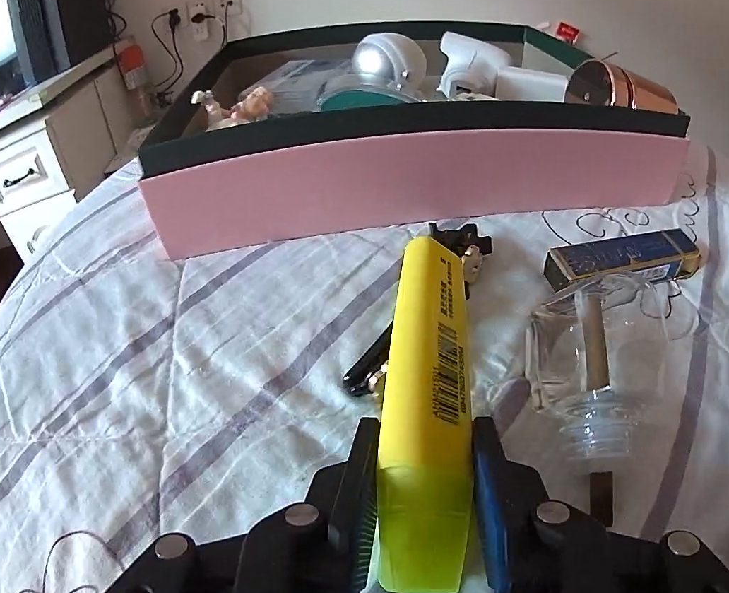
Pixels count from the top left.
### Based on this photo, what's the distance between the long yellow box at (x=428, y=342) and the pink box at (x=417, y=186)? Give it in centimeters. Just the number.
9.7

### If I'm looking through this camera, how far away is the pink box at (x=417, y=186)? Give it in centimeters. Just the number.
19.2

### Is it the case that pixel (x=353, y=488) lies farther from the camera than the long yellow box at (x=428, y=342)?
No.

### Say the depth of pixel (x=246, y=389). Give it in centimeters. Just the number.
14.1

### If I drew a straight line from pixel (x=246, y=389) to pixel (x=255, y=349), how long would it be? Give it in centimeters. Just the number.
1.7

